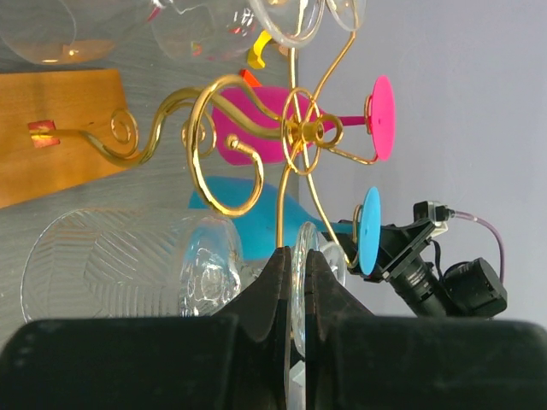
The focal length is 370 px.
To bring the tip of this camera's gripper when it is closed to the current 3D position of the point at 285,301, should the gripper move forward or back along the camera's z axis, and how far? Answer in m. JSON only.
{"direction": "back", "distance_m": 0.059}

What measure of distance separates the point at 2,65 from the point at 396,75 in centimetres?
68.6

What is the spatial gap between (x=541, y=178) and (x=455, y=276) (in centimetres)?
36.5

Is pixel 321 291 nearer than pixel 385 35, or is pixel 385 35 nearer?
pixel 321 291

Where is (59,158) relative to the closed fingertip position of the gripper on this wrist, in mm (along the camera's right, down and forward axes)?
(-236, -68, 261)

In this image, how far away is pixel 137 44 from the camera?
504mm

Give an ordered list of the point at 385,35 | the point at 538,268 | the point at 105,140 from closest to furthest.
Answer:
1. the point at 105,140
2. the point at 538,268
3. the point at 385,35

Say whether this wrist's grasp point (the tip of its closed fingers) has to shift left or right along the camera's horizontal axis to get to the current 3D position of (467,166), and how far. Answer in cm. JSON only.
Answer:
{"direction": "right", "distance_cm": 39.6}

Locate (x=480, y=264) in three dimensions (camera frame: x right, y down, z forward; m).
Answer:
(0.274, 0.078, 0.464)

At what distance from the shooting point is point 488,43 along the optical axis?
0.68m

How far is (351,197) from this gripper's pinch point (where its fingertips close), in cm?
75.8

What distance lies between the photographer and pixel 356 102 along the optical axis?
2.762 ft

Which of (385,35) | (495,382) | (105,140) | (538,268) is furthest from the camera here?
(385,35)

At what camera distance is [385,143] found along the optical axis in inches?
13.11

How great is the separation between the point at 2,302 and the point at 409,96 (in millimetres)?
764

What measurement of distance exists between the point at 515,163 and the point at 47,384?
829 mm

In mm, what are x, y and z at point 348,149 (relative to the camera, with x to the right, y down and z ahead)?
(180, -133, 869)

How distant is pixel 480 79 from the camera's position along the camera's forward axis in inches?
27.50

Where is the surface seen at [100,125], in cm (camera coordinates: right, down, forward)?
(-20.1, -9.3, 44.6)

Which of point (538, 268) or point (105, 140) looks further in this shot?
point (538, 268)

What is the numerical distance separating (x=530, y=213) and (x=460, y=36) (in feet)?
1.25

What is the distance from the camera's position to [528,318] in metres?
0.72

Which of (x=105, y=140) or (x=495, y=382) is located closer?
(x=495, y=382)

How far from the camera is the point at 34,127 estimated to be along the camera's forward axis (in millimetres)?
388

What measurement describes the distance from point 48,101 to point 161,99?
168 mm

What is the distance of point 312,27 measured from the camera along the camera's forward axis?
183 millimetres

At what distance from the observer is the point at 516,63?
2.172ft
